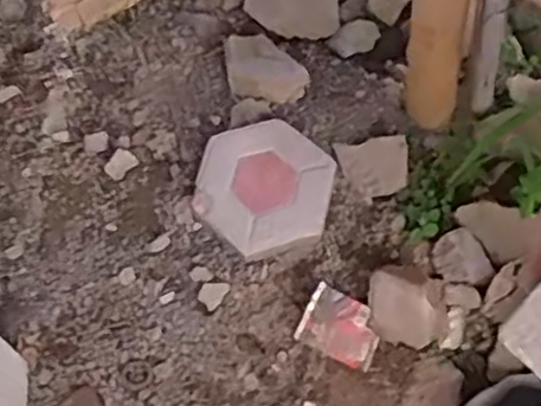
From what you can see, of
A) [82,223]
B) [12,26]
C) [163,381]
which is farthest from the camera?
[12,26]

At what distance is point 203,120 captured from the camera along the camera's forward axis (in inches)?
50.30

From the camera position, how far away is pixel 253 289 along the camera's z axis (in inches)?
43.95

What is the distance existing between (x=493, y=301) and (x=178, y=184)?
1.678ft

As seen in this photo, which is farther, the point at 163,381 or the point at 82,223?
the point at 82,223

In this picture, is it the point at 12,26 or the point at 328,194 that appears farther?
the point at 12,26

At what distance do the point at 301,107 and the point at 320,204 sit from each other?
201 mm

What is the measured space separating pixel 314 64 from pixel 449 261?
44.2 cm

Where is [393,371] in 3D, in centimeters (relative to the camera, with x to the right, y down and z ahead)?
(16.8, 22.9, 104.7)

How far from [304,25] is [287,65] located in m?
0.130

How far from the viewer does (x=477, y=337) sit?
107.0cm

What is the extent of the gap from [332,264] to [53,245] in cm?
43.1

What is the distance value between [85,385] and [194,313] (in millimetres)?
181

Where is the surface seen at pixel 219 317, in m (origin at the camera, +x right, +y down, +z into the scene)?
(-0.074, 0.165, 1.104)

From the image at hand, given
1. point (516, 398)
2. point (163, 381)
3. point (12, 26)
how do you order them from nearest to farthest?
point (516, 398), point (163, 381), point (12, 26)

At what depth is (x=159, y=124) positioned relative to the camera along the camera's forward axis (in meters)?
1.291

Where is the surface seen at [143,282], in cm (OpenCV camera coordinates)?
(-18.9, 11.8, 113.9)

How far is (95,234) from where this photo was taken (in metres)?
1.187

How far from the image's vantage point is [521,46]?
1.309 m

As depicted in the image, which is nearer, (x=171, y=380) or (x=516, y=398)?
(x=516, y=398)

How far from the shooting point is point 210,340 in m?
1.089

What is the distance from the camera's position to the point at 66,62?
1.386 meters

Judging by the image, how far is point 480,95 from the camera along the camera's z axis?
47.49 inches
